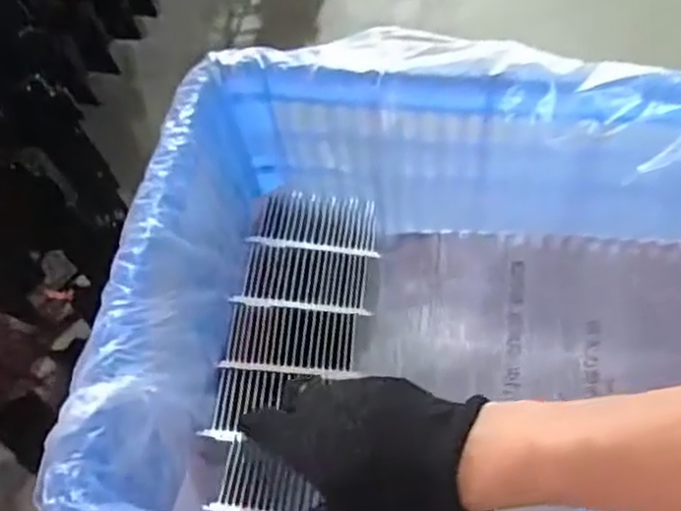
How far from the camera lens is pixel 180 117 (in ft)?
1.636

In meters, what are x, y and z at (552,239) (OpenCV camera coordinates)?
(0.180, -0.011, 0.619)

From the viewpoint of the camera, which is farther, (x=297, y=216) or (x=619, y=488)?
(x=297, y=216)

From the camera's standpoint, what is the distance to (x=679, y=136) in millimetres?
482

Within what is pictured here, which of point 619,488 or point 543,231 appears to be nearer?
point 619,488

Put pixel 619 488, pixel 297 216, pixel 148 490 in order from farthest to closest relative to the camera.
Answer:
pixel 297 216 > pixel 148 490 > pixel 619 488

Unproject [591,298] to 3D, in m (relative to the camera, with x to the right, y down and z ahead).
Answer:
(0.208, 0.037, 0.594)

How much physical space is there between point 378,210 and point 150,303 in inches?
8.95

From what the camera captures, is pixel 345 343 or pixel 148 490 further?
pixel 345 343

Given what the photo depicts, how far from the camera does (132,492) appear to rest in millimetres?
417

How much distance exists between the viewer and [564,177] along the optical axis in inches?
21.18

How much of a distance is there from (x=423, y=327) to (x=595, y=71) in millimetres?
233

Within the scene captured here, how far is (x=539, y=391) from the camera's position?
566 mm

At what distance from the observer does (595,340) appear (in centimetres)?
57.9

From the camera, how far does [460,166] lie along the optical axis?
541 mm

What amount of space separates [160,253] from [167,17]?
1.029 meters

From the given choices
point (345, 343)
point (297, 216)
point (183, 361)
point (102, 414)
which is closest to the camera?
point (102, 414)

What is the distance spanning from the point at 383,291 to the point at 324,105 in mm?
169

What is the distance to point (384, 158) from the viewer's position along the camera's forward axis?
547 millimetres

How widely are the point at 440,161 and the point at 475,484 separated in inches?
11.00

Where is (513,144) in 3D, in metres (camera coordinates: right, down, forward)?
(0.120, -0.074, 0.514)

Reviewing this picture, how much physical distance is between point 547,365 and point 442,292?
0.107 m

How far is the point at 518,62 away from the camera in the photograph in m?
0.490
